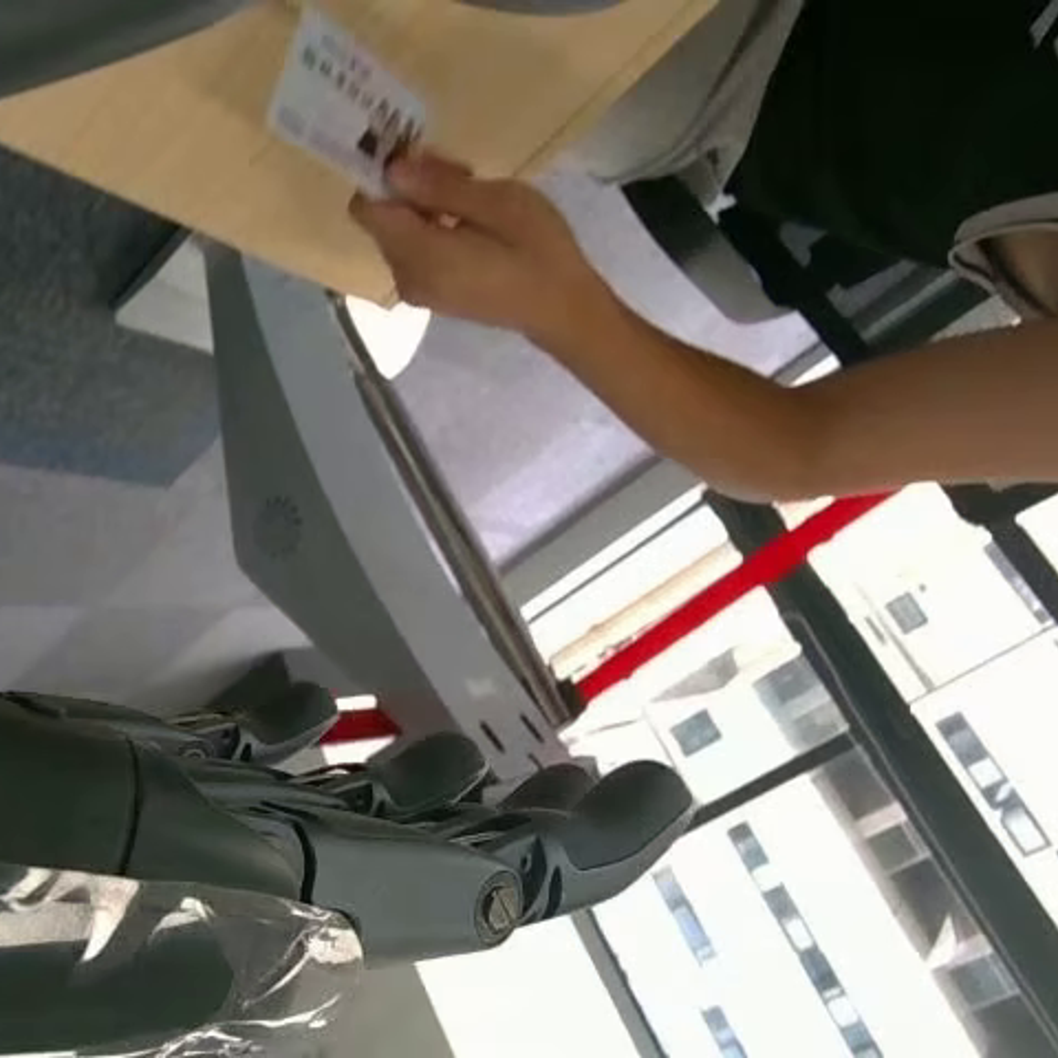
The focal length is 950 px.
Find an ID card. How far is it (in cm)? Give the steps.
Pixel: (344, 106)
Edges: (312, 152), (374, 58)
Span in pixels = sqrt((374 - 312)^2 + (152 - 58)^2) = 113 px
Actual span: about 5.5 cm
Depth = focal length * actual span / span in pixels = 950 * 5.5 / 113 = 46.2 cm
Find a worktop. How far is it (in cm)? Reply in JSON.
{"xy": [173, 142], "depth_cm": 44.1}
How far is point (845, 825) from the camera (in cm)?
346.0
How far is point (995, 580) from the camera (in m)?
3.114
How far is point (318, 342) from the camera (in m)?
1.539
